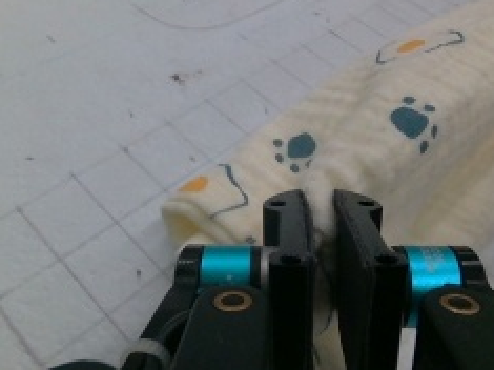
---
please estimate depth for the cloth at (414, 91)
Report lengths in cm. 13.0
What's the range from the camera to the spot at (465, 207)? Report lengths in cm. 15.8
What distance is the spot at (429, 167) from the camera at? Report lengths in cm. 13.3
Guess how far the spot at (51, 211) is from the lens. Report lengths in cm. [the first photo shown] 14.9
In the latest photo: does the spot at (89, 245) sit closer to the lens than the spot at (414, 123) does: No.
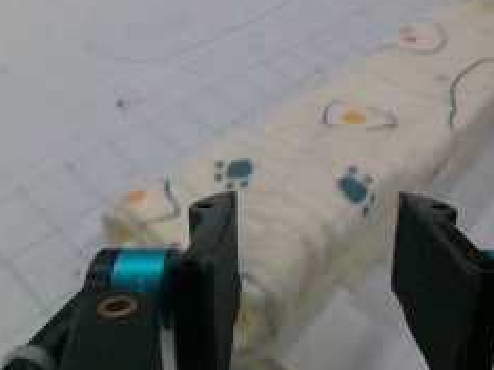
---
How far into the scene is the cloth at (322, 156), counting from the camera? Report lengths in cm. 17.0
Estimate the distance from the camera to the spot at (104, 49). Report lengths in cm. 24.1
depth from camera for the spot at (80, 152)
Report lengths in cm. 19.2
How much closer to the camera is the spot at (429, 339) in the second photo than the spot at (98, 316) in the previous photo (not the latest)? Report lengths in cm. 4.6
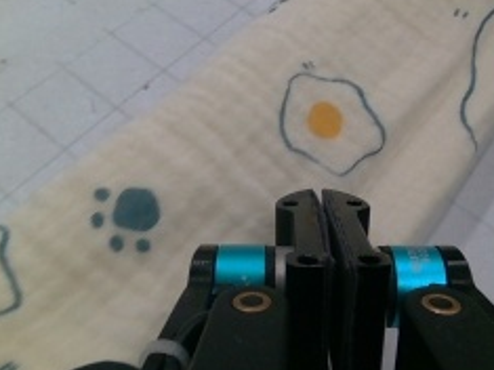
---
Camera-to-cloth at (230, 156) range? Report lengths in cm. 9.9
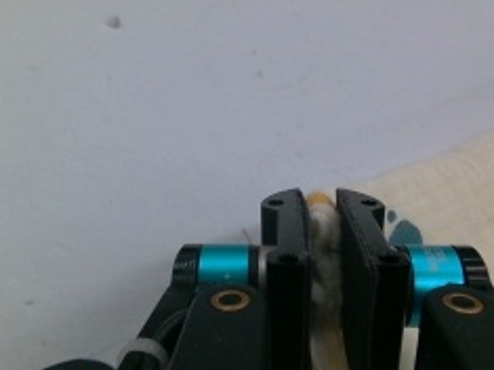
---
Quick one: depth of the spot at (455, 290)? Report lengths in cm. 7.0
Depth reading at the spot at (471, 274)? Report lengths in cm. 7.5
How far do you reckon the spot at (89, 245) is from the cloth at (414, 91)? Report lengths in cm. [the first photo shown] 10.7
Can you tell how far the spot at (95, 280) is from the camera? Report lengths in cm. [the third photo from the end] 8.0
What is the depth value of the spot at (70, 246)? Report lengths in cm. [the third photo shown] 8.7
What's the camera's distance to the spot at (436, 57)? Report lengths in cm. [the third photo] 13.5
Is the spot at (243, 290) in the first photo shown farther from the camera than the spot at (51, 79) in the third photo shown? No.
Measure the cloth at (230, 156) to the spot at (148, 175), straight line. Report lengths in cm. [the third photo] 1.8
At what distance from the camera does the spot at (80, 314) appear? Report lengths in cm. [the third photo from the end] 6.7
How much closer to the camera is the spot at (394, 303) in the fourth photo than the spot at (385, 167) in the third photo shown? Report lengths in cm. 3.6
